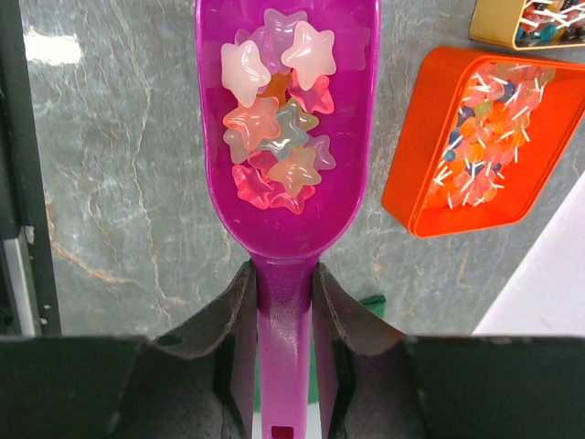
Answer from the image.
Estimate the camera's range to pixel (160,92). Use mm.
268 millimeters

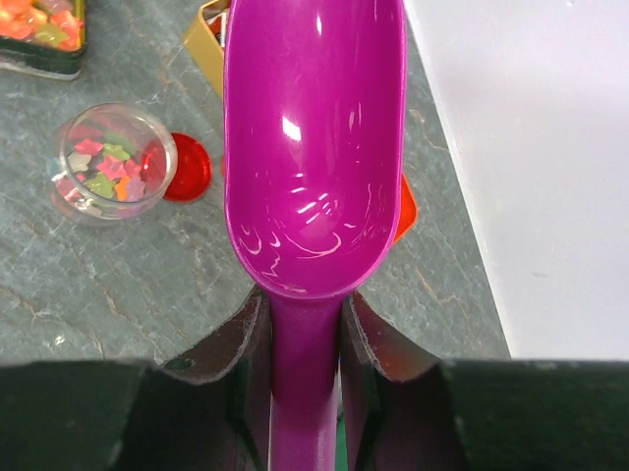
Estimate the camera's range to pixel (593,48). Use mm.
455 millimeters

